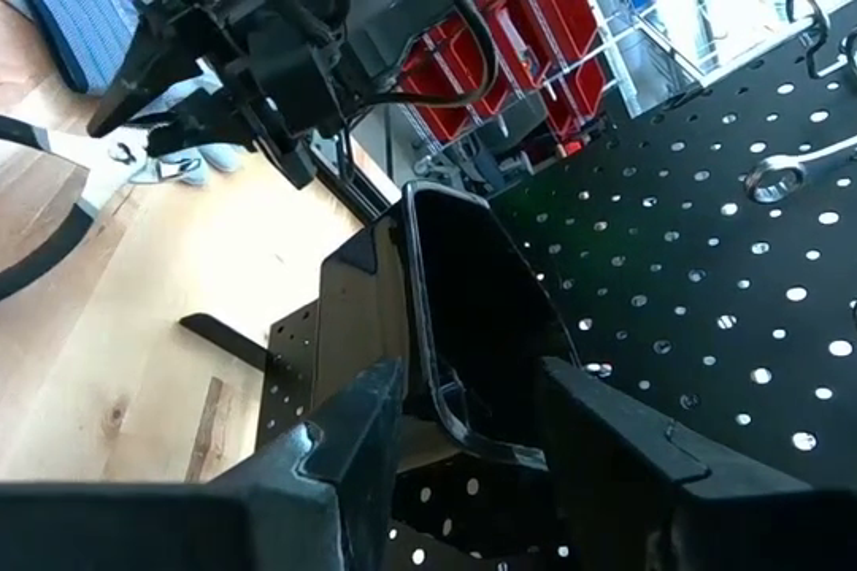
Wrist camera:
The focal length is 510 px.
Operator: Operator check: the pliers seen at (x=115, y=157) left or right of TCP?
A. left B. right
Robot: A
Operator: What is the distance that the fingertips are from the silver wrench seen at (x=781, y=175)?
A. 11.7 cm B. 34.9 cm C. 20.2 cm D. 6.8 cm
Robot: C
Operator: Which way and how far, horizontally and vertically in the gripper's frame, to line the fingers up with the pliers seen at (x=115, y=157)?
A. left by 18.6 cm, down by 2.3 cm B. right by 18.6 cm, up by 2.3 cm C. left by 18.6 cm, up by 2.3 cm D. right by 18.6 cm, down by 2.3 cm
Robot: C
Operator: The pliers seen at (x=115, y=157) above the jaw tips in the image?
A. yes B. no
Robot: A
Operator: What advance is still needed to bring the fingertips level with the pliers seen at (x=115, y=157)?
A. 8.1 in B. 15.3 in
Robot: A
